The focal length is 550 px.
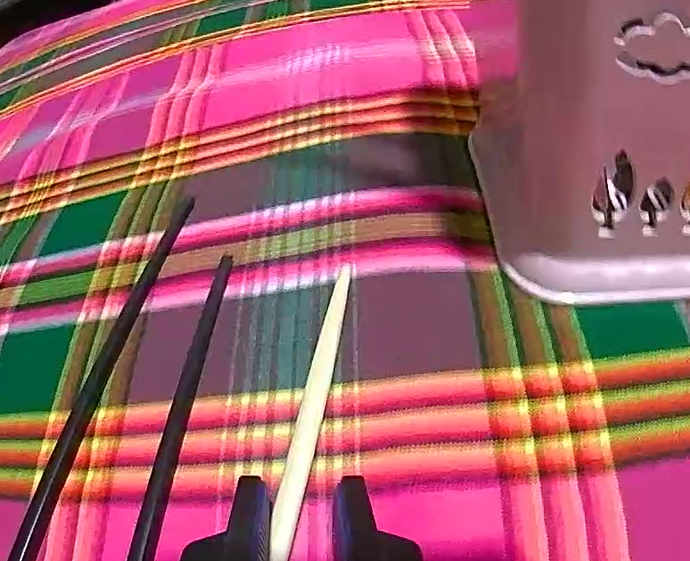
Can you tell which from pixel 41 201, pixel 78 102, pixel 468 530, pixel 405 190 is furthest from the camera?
pixel 78 102

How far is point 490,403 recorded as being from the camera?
0.14 meters

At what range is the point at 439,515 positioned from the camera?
0.385 ft

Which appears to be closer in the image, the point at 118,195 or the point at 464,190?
the point at 464,190

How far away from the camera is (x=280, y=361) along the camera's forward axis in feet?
0.51

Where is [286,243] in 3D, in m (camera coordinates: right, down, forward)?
(-0.020, -0.012, 0.185)

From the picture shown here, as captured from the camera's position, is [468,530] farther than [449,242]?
No

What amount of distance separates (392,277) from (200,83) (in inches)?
7.29

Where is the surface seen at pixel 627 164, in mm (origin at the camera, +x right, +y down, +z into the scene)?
(70, -31, 122)

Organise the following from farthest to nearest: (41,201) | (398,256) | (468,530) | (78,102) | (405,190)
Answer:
(78,102) > (41,201) > (405,190) > (398,256) > (468,530)

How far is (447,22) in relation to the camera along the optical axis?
0.29 m

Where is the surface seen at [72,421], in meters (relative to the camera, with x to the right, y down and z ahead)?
(-0.085, 0.042, 0.153)

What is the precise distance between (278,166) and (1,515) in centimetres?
16.3

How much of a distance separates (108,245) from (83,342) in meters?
0.05

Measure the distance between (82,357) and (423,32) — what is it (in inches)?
9.43

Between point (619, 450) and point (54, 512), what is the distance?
0.15 meters

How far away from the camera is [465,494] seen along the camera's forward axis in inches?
4.71

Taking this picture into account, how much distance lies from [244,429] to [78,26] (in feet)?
1.66

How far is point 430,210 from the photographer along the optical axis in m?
0.18

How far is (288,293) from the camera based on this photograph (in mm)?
170

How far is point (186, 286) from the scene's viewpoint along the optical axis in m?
0.18

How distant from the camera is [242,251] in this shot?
187 mm

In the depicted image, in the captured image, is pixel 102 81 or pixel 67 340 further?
pixel 102 81
